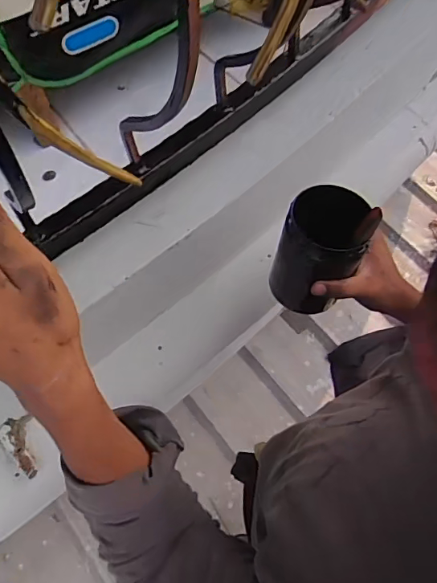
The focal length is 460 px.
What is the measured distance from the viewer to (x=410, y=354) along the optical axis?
0.365 m

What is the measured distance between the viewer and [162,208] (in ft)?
1.831

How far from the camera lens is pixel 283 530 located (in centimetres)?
26.0

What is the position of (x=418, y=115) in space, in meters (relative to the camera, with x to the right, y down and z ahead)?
(0.358, -0.315, 0.825)

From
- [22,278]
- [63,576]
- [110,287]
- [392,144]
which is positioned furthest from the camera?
[63,576]

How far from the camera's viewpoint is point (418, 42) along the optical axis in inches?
32.95

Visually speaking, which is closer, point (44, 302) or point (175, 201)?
point (44, 302)

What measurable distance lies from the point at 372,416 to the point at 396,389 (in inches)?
1.47

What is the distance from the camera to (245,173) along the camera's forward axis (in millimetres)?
583

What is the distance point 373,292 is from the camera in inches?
19.78

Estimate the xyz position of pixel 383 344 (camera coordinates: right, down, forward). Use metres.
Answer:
(0.565, 0.180, 1.580)

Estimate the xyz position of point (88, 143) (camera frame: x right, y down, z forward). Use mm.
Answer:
(-236, -270, 841)

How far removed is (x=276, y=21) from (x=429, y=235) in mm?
1652

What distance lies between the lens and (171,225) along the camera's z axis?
1.796 ft

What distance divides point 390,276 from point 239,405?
3.529 feet

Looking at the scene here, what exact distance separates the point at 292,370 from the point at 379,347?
30.5cm

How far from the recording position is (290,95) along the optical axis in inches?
24.02

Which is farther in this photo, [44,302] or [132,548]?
[132,548]

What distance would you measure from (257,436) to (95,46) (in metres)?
1.159

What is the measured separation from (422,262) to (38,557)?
166.0 centimetres

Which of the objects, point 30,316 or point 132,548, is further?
point 132,548

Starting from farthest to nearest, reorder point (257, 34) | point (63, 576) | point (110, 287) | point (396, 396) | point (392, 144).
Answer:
point (63, 576)
point (257, 34)
point (392, 144)
point (110, 287)
point (396, 396)

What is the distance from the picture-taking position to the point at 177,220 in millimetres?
551
